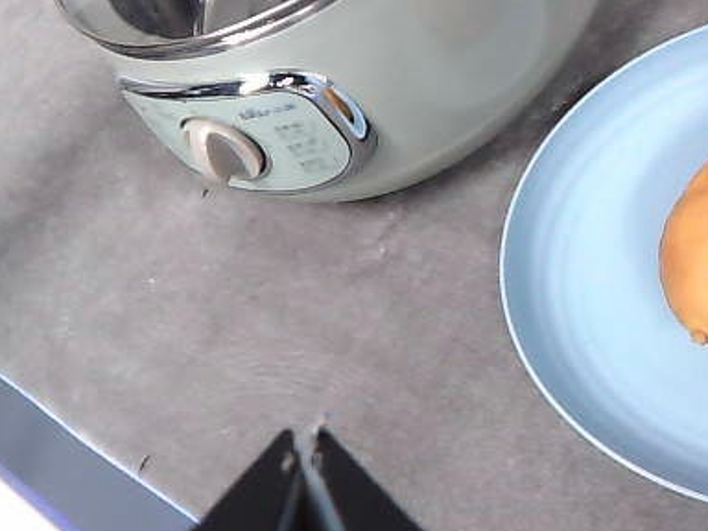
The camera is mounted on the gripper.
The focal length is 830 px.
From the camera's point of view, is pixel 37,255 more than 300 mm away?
Yes
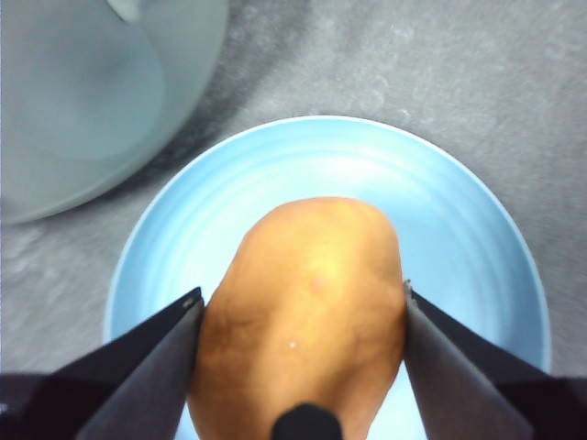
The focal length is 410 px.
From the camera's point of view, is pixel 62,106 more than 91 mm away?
Yes
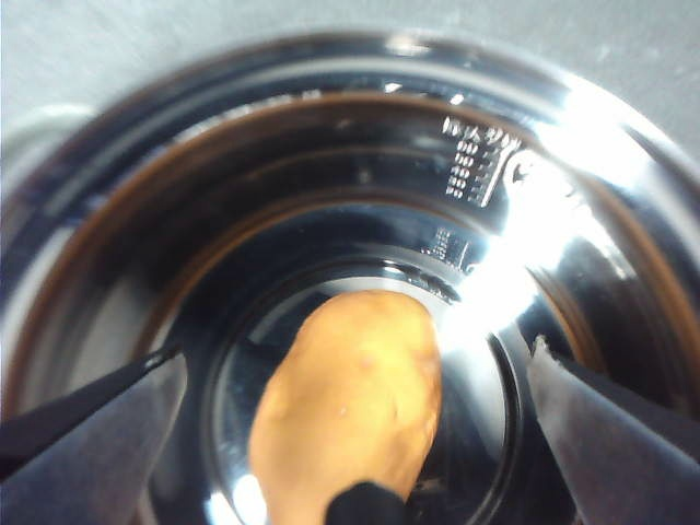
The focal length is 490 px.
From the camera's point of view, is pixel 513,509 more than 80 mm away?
Yes
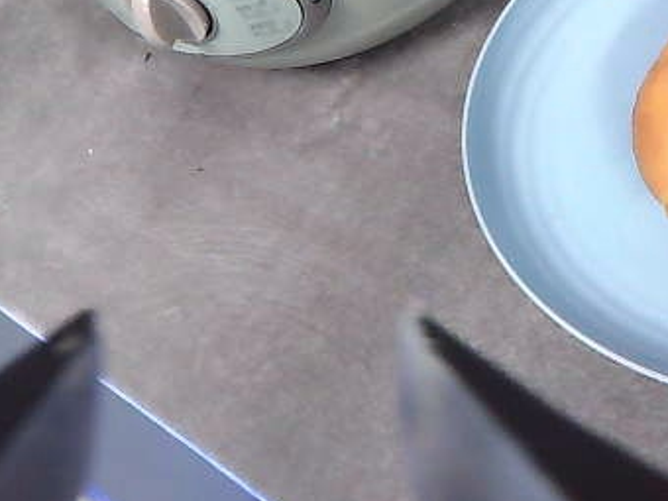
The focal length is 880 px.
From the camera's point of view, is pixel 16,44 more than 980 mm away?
No
